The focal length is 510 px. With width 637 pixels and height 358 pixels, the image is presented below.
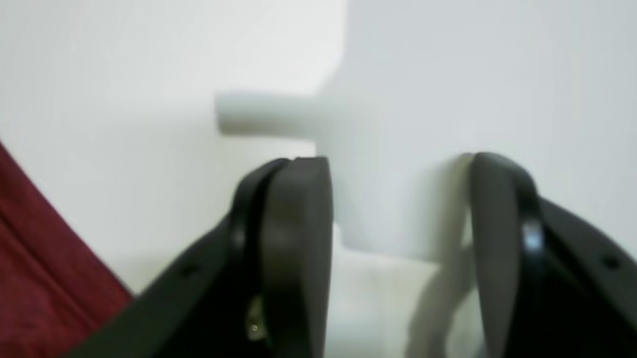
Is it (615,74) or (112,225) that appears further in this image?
(112,225)

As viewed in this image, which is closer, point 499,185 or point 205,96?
point 499,185

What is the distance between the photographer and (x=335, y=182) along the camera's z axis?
13.6 cm

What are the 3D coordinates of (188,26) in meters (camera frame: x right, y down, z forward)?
(-0.030, -0.036, 0.129)

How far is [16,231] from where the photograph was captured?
0.157m

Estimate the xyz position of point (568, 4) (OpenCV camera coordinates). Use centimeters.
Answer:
(5.4, -3.8, 10.5)

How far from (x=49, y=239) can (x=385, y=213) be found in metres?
0.096

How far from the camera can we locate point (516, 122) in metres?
0.118

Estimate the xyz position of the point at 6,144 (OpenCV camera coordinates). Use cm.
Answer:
(-8.4, -0.9, 15.5)

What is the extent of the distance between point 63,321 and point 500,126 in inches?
5.32

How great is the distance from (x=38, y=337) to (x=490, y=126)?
5.55 inches

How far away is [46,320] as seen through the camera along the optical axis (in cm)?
15.9

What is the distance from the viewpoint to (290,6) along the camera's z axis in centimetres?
12.2

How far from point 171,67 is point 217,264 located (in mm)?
68

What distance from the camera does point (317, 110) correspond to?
13.0 cm

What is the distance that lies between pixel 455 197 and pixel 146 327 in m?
0.084

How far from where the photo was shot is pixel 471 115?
0.396ft

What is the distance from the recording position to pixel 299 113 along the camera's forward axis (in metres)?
0.131

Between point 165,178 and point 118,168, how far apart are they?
1.4 cm

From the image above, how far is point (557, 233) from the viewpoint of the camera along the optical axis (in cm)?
8.0
